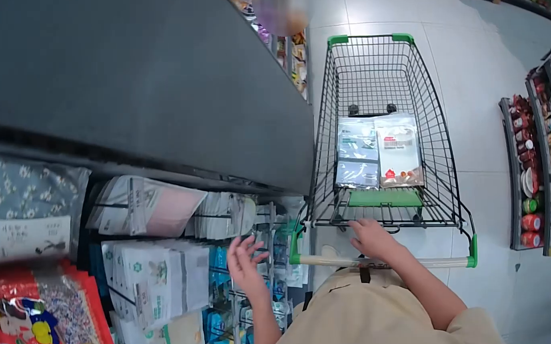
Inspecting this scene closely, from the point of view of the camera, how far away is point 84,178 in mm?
325

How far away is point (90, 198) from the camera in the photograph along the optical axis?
1.787 ft

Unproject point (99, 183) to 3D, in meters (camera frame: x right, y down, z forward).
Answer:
(-0.474, 0.020, 0.537)

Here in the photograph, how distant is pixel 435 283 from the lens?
369mm

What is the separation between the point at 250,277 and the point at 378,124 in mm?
898

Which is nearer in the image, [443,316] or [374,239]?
[443,316]

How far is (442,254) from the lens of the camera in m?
1.27

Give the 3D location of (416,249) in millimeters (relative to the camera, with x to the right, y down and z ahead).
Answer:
(946, 506, 1396)

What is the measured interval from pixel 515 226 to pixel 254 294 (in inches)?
65.80

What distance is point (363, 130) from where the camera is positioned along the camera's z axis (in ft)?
3.53

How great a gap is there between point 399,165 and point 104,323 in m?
1.14

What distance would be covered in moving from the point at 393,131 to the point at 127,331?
4.043 feet

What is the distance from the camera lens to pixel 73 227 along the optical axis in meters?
0.33

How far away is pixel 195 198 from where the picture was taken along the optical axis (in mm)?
712

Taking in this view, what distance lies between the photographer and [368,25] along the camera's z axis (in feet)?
5.58

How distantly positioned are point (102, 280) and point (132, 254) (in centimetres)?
20.1

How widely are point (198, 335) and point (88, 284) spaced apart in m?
0.50

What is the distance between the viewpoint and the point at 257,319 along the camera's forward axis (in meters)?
0.45

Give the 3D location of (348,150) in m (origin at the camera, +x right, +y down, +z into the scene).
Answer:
(0.329, -0.098, 1.075)
